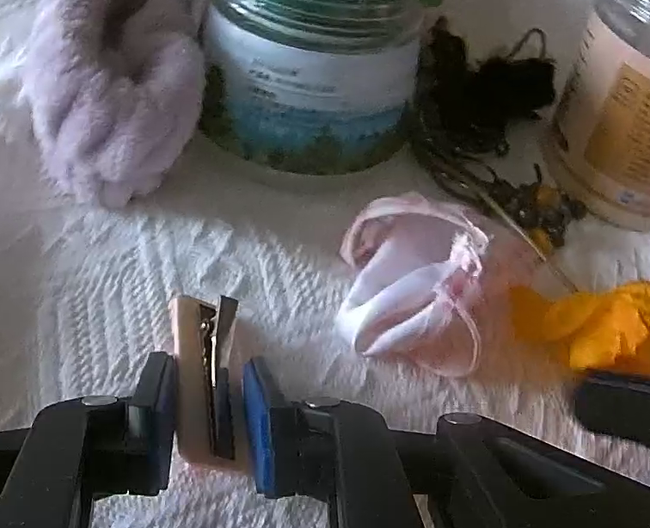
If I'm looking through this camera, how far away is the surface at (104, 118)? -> 17.2 cm
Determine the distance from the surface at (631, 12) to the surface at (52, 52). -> 21.0 cm
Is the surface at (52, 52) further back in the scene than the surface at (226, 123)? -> no
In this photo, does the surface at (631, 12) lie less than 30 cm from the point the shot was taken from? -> yes
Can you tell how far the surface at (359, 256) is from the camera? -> 20.9 cm
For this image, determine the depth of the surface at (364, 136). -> 21.5 cm
